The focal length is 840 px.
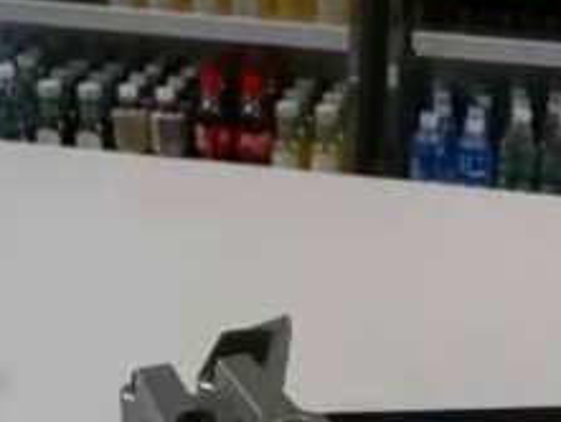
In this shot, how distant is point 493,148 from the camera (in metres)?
1.48

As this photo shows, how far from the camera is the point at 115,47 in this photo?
181.2cm

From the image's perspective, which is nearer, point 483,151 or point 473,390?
point 473,390

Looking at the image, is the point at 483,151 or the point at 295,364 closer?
the point at 295,364

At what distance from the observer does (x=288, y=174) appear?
0.69 metres

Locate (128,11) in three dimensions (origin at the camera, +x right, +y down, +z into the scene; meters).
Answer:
(-0.245, -0.334, 1.501)

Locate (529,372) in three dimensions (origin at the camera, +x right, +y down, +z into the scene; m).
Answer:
(0.136, 0.089, 0.446)

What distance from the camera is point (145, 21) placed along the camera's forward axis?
59.14 inches

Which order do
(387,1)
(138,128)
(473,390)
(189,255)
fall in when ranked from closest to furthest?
1. (473,390)
2. (189,255)
3. (387,1)
4. (138,128)

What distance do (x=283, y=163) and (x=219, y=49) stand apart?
330 millimetres

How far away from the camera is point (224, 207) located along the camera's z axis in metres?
0.64

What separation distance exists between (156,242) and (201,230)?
1.28 inches

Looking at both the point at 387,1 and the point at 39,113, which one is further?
the point at 39,113

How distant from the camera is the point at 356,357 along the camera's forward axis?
46.7 cm

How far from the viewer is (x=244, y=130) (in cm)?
155.4

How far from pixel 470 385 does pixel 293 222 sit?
216mm

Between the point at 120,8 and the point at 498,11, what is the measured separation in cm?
63.8

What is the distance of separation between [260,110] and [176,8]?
220mm

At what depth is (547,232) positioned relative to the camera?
1.937 ft

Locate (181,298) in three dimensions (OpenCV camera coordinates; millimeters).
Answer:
(-56, 52, 530)

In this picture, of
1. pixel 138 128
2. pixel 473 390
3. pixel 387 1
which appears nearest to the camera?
pixel 473 390

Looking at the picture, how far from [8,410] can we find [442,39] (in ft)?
3.53

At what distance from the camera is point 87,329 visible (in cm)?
50.4
